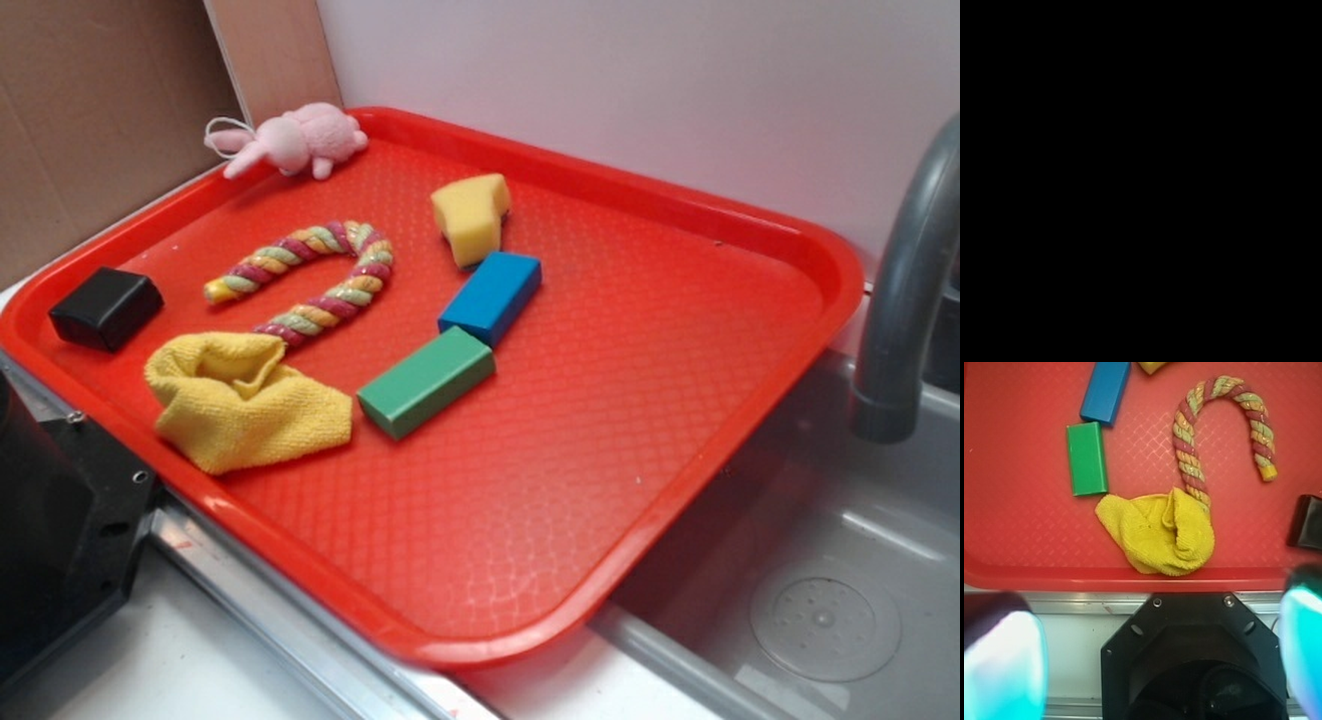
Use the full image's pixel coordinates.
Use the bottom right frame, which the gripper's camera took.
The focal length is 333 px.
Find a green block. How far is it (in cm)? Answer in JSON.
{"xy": [1088, 460], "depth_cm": 27.2}
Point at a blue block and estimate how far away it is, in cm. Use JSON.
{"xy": [1106, 389], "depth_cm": 27.9}
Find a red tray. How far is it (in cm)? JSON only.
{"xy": [1012, 542], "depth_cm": 27.8}
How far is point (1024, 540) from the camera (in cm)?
27.9
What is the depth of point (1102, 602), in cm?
27.5
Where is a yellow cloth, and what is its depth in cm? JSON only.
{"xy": [1158, 530], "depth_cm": 26.9}
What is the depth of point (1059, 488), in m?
0.28
